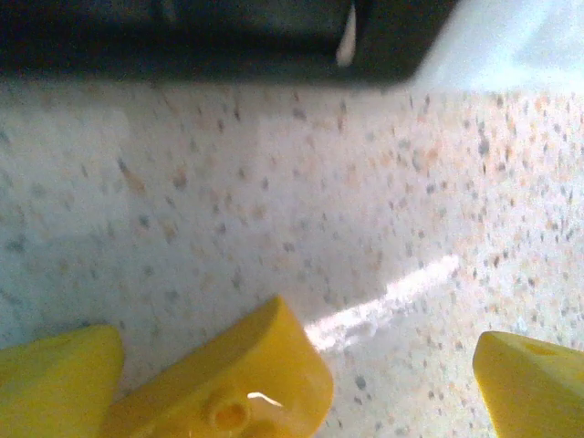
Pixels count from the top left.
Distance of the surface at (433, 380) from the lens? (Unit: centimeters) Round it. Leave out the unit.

12

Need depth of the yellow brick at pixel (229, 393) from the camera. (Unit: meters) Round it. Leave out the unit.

0.08

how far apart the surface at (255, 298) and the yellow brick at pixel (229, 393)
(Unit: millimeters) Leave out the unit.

27

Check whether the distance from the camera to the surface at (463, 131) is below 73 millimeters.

no

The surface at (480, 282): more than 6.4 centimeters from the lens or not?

yes

